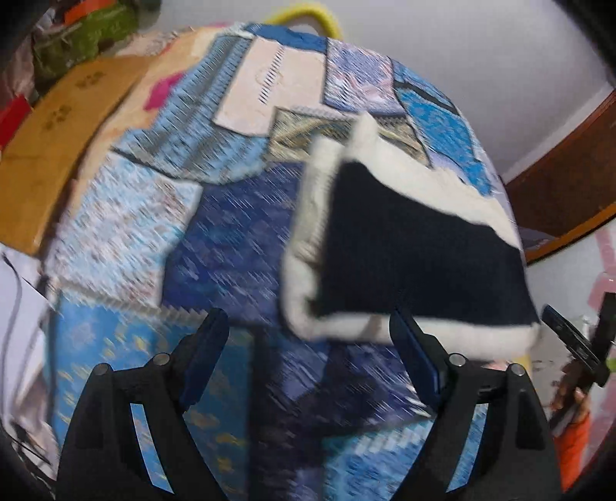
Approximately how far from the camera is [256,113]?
0.331 m

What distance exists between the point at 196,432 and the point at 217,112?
0.380 m

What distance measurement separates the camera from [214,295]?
0.153 m

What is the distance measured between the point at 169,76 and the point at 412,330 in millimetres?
477

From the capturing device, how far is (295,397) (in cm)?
13.3

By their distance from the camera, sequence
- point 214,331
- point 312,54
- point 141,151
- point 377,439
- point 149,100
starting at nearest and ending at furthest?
1. point 214,331
2. point 377,439
3. point 141,151
4. point 149,100
5. point 312,54

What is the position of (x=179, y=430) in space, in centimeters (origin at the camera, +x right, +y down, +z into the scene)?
(-3.4, 4.7, 4.1)

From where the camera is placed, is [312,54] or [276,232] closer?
[276,232]

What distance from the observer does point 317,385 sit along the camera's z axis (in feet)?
0.457

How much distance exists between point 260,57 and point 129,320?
485 mm

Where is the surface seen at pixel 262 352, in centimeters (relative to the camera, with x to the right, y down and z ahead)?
(-3.0, 6.6, 14.0)

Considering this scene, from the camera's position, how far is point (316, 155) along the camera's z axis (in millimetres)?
185

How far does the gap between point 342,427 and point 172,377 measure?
0.124m

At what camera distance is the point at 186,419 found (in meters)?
0.109

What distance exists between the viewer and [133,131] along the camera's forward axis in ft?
0.625

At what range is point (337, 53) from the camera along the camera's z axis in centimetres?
41.1

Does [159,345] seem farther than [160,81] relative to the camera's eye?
No

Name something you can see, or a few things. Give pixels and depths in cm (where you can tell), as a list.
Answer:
- garment (416, 254)
- brown cardboard sheet (57, 127)
- bedspread (230, 239): 17.5 cm
